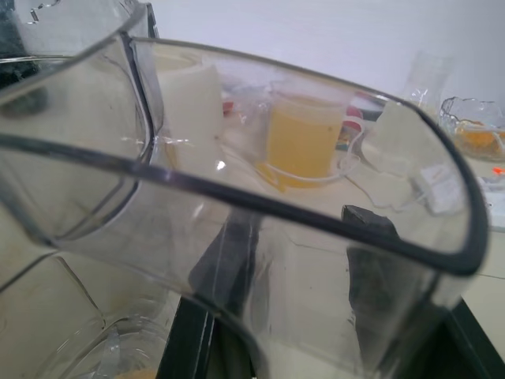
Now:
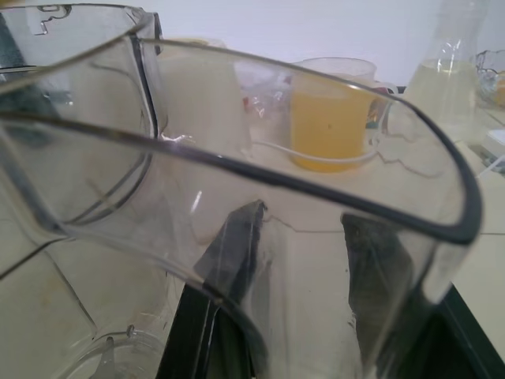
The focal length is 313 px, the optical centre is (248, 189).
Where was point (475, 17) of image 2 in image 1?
[442, 72]
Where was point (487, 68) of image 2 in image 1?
[451, 113]
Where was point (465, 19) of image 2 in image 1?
[433, 72]
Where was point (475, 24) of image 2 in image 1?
[441, 78]
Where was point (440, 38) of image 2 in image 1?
[411, 84]
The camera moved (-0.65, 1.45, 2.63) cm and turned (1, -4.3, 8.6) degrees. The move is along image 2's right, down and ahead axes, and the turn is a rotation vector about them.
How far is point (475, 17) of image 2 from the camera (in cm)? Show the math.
Match in image 1: (442, 72)
Lens distortion: small
Without the rotation = (442, 72) rotated by (-1, 4.3, -8.6) degrees = (454, 42)
Shift in y = 42 − 17 = 25 px
Pixels from centre = 42 − 189 = -147 px
Depth = (focal length × move down − pixels from centre × move ahead) ÷ shift = (313 × 1.45 − (-147) × 2.63) ÷ 25 = (453.85 − (-386.61)) ÷ 25 = 840.46 ÷ 25 = 33.6 cm
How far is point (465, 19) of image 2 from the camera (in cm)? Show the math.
Match in image 1: (433, 72)
Lens distortion: small
Without the rotation = (433, 72) rotated by (-1, 4.3, -8.6) degrees = (444, 44)
Shift in y = 44 − 19 = 25 px
Pixels from centre = 44 − 189 = -145 px
Depth = (focal length × move down − pixels from centre × move ahead) ÷ shift = (313 × 1.45 − (-145) × 2.63) ÷ 25 = (453.85 − (-381.35)) ÷ 25 = 835.2 ÷ 25 = 33.4 cm
